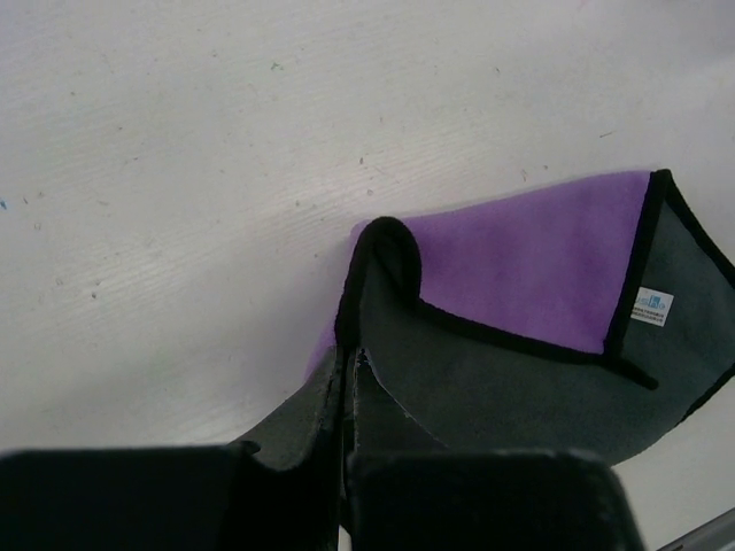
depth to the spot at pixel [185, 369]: 10 inches
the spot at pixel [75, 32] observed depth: 9 inches
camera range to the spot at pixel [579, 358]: 11 inches
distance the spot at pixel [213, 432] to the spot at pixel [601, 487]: 10 inches
